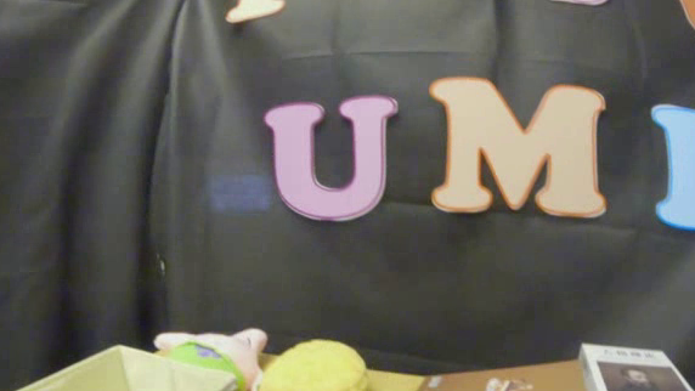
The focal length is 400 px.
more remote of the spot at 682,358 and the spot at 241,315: spot at 241,315
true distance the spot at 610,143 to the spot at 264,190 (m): 0.79
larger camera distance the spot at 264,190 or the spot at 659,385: spot at 264,190
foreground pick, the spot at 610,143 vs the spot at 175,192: spot at 610,143
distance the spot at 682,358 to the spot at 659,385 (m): 0.37
